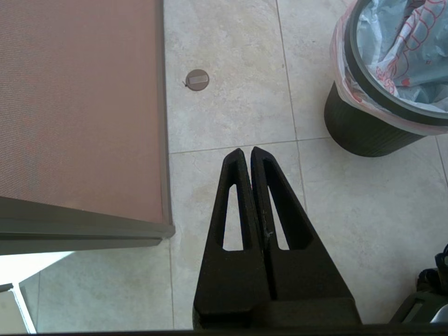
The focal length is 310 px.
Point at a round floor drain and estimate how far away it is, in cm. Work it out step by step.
Pixel: (197, 78)
Edges: (185, 80), (208, 80)
Size in the image = 208 - 185 = 23 px
Actual size: about 5.8 cm
Depth = focal length * actual size / size in the image = 310 * 5.8 / 23 = 78.2 cm
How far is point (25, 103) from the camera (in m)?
0.254
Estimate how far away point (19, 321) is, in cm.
64.9
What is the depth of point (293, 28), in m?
0.778
